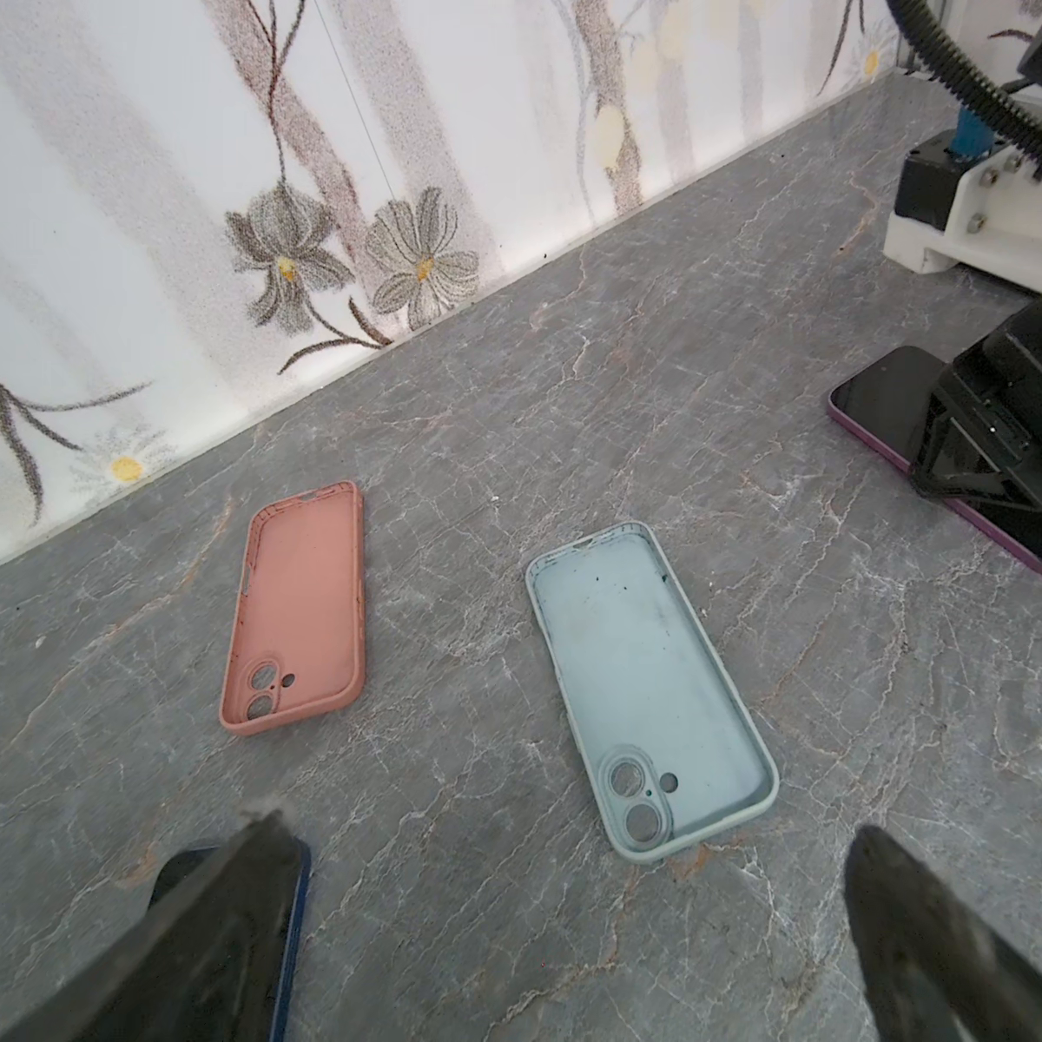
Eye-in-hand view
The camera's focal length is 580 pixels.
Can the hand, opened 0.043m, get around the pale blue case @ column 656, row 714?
No.

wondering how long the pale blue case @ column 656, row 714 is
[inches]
5.9in.

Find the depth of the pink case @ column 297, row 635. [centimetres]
33.2cm.

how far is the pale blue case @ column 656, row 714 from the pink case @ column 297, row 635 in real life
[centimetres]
20.6cm.

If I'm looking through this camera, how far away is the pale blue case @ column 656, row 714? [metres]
0.269m.

